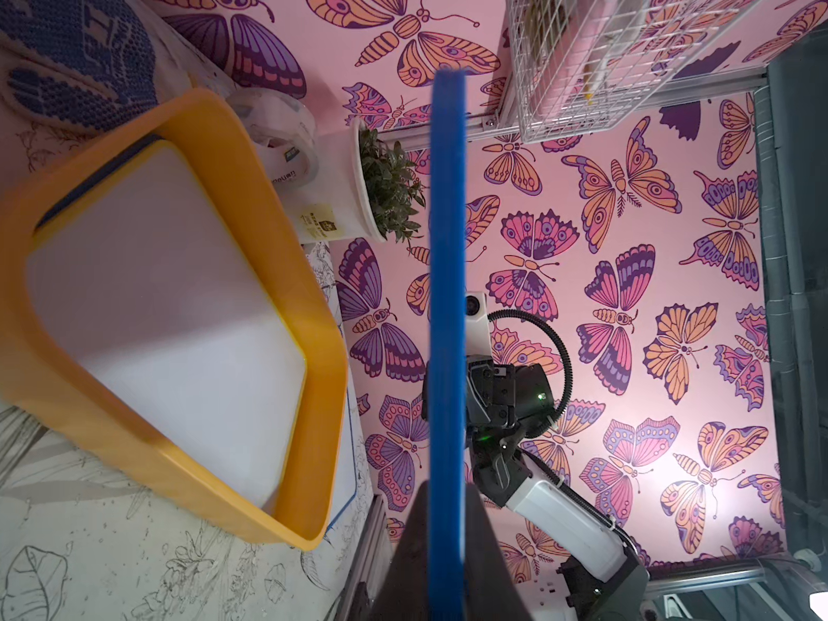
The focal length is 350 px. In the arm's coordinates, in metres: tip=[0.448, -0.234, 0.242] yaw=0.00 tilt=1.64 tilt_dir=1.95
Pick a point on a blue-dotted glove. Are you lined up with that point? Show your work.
Blue-dotted glove: pixel (79, 83)
Going straight down, the gripper lands: left of the image
Offset right in the image ≈ -0.223 m, ignoring height (the point only appears right of the landing spot because of the viewpoint)
Offset up in the image ≈ 0.153 m
Image right, in the arm's axes = (cos(yaw), sin(yaw)) = (cos(0.00), sin(0.00)) = (1.000, 0.000)
Image up, in the arm's axes = (-sin(yaw), cos(yaw)) = (0.000, 1.000)
Move = offset right × image right + offset up × image up = -0.223 × (1.000, 0.000) + 0.153 × (0.000, 1.000) = (-0.223, 0.153) m
Goal = tip + move = (0.448, -0.234) + (-0.223, 0.153) = (0.225, -0.081) m
Length of the move = √((-0.223)² + 0.153²) = 0.270 m
Lined up (within 0.02 m)? 0.270 ≥ 0.02, so no
